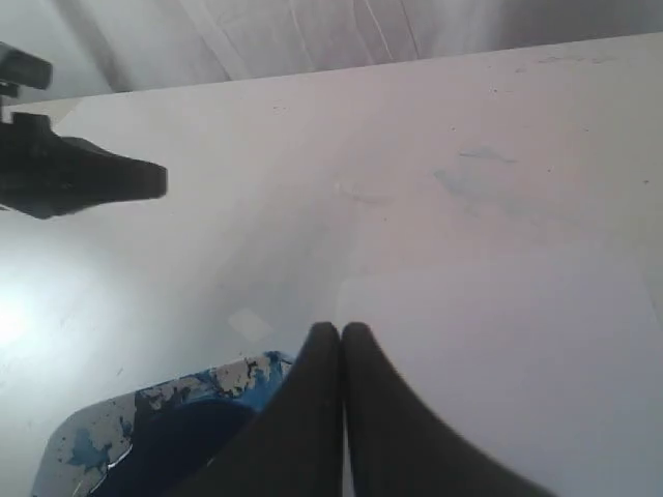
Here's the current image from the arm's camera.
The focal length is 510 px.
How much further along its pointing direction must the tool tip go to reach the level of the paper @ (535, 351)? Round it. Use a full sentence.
To be level with the paper, the gripper must still advance 17 centimetres.

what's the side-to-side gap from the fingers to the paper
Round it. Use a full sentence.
Laterally, the paper lies away from the gripper tips by 13 centimetres right.

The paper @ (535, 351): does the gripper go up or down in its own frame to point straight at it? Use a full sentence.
For pointing at the paper @ (535, 351), the required vertical shift in the gripper's own frame is down.

